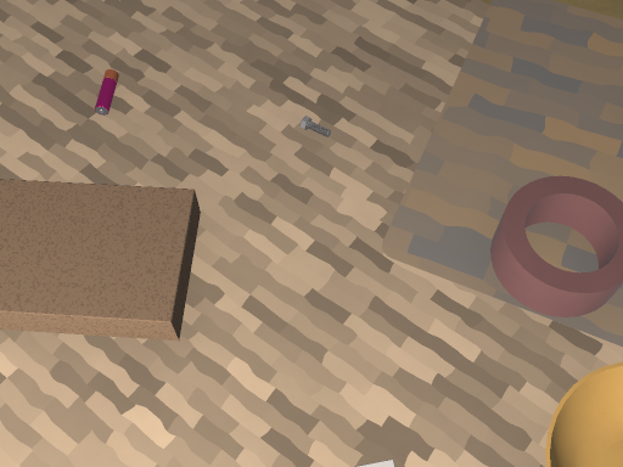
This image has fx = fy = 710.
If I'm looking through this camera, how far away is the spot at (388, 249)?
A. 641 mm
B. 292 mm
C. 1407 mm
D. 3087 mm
A.
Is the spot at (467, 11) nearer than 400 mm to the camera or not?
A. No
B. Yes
A.
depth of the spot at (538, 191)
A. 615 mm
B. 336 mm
A.
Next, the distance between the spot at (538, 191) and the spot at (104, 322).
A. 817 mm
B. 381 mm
B.
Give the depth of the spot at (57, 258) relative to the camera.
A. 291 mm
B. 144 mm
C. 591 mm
C.
